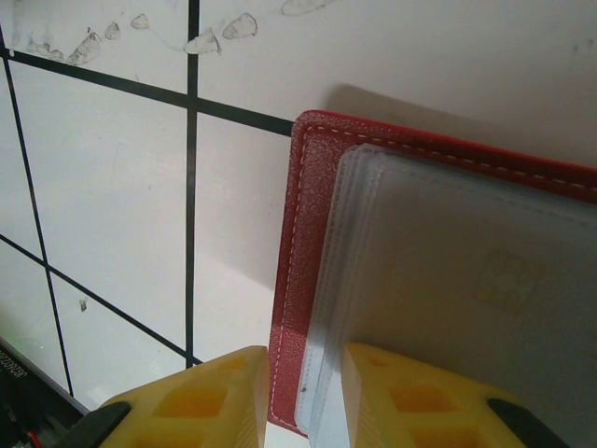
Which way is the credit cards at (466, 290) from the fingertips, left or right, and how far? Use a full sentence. Relative to the jaws, the side-to-side position of the credit cards at (466, 290) is 3cm to the right.
